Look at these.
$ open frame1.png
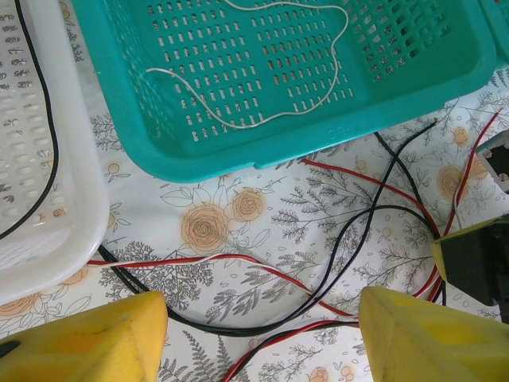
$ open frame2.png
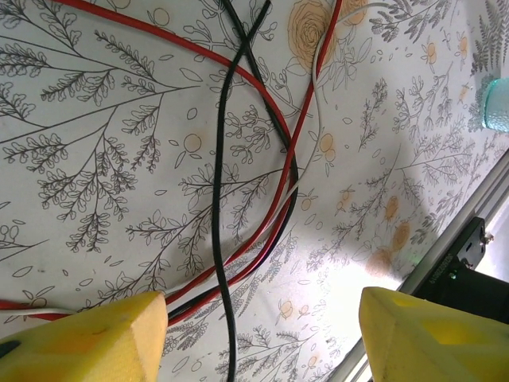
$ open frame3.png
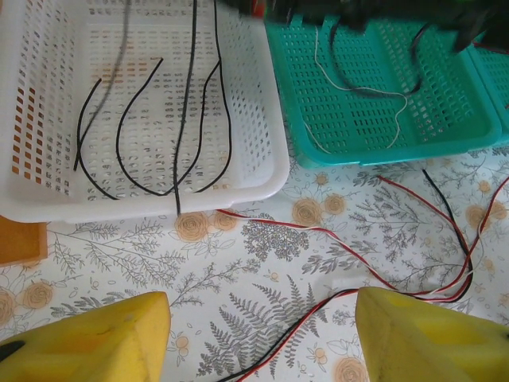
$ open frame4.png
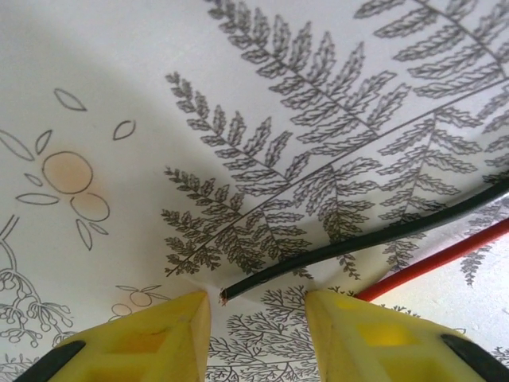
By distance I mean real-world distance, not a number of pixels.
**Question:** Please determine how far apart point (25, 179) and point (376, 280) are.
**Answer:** 3.7in

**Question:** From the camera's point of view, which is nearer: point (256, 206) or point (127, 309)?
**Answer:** point (256, 206)

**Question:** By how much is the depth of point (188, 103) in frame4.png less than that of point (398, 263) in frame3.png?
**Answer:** 13.4in

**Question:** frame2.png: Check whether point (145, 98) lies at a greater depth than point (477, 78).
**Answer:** no

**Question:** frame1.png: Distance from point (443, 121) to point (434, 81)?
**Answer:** 4.1in

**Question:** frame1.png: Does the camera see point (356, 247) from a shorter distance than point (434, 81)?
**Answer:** no

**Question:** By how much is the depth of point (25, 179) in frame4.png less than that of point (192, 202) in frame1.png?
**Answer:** 7.3in

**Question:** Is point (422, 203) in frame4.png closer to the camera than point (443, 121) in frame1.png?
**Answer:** yes

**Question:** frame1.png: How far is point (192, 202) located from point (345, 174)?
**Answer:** 5.7in

